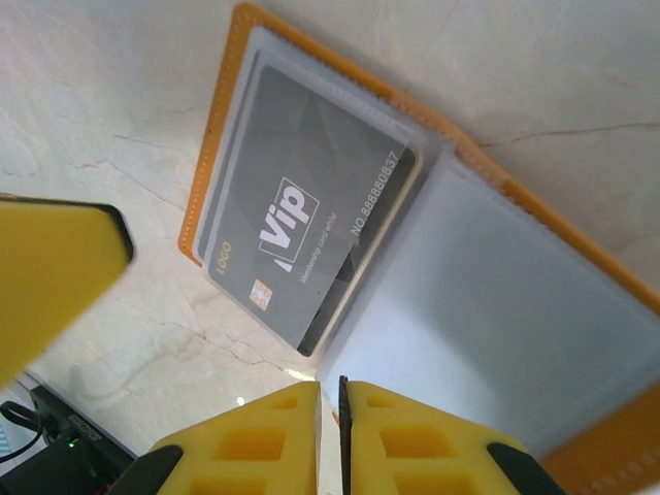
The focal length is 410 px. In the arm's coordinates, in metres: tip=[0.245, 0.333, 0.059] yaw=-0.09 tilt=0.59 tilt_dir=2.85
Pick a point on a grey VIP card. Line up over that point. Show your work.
Grey VIP card: pixel (312, 167)
Spot straight below the gripper: (397, 330)
Error right in the image ≈ -0.030 m
Error up in the image ≈ 0.046 m
Image right, in the arm's axes = (cos(yaw), sin(yaw)) = (cos(-0.09), sin(-0.09)) = (0.996, -0.090)
Image up, in the arm's axes = (-sin(yaw), cos(yaw)) = (0.090, 0.996)
Move = error right × image right + error up × image up = -0.030 × (0.996, -0.090) + 0.046 × (0.090, 0.996) = (-0.026, 0.049) m
Target = tip + move = (0.245, 0.333) + (-0.026, 0.049) = (0.219, 0.382) m
Distance to move = √((-0.026)² + 0.049²) = 0.055 m
Lined up before moving (within 0.02 m)? 0.055 ≥ 0.02, so no
